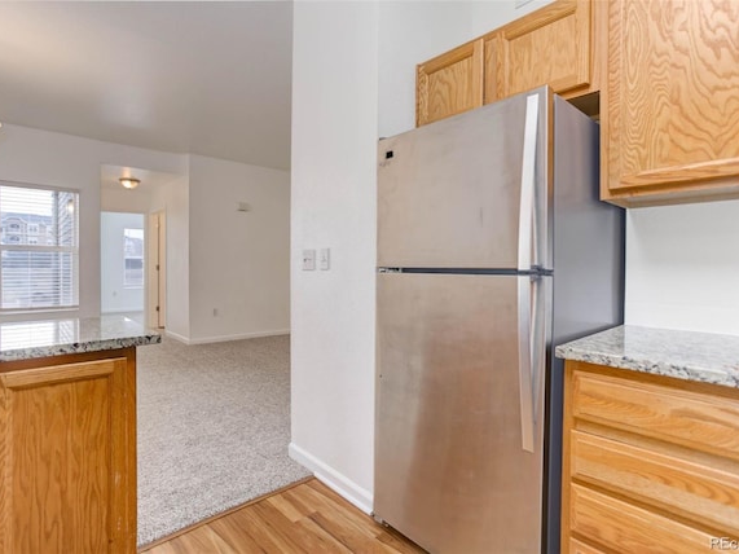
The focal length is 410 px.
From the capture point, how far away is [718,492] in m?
0.92

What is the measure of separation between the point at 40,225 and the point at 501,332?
5.69 m

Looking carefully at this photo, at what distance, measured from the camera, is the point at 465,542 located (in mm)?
1407

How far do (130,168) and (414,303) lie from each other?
208 inches

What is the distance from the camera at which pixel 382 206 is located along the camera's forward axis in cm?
173

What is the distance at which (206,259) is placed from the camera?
19.0ft

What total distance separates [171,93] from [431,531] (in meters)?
3.93

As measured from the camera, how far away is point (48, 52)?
9.83ft

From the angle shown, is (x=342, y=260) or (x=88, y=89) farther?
(x=88, y=89)

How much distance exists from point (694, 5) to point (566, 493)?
1.49 metres

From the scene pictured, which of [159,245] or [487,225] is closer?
[487,225]

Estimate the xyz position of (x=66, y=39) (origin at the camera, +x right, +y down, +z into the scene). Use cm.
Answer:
(-207, -163, 282)

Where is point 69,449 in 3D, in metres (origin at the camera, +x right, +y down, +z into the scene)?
(-0.83, 0.48, 1.15)

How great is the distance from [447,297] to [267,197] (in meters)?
5.47

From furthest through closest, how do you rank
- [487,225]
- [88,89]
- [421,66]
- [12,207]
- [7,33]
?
[12,207]
[88,89]
[7,33]
[421,66]
[487,225]

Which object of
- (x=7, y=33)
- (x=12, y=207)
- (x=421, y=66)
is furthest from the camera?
(x=12, y=207)

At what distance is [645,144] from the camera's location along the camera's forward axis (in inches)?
50.1

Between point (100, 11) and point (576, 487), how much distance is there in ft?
11.2

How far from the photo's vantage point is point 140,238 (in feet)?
32.1

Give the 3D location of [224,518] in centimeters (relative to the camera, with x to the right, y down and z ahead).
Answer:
(-64, 107, 181)

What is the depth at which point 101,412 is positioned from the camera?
46.9 inches

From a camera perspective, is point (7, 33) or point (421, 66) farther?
point (7, 33)

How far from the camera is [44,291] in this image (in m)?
4.96
